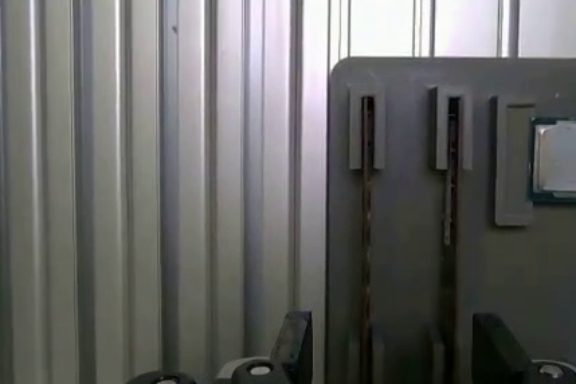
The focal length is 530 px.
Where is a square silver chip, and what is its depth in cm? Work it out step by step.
Position in the image: (571, 147)
Endpoints: (569, 200), (571, 120)
Apparent span = √((571 - 569)² + (200 - 120)²) = 80 px
Real span ≈ 3.5 cm
Depth = focal length · real span / apparent span = 530 · 3.5 / 80 = 23.2 cm
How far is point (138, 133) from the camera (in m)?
0.245
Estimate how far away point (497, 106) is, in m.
0.231
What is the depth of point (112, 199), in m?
0.247
